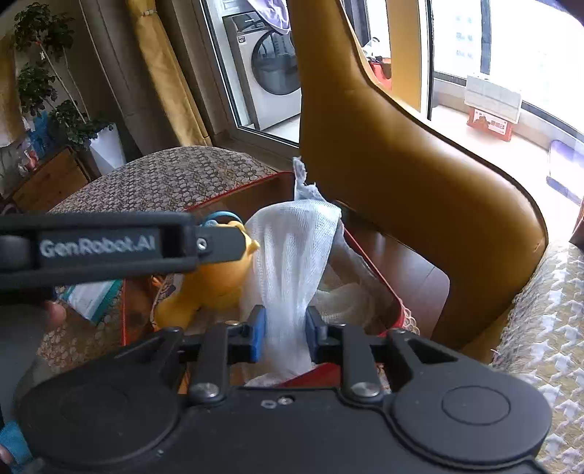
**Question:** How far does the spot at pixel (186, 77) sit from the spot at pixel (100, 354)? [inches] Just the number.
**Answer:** 59.2

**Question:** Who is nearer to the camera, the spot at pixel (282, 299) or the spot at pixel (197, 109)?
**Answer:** spot at pixel (282, 299)

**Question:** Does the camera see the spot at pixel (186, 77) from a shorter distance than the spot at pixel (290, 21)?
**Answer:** no

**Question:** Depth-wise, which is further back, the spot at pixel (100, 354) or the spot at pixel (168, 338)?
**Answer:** spot at pixel (100, 354)

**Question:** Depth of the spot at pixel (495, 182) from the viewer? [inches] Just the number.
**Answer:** 13.6

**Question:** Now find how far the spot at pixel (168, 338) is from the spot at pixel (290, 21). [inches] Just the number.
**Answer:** 25.3

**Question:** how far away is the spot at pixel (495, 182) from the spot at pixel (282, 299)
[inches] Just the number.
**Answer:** 17.0

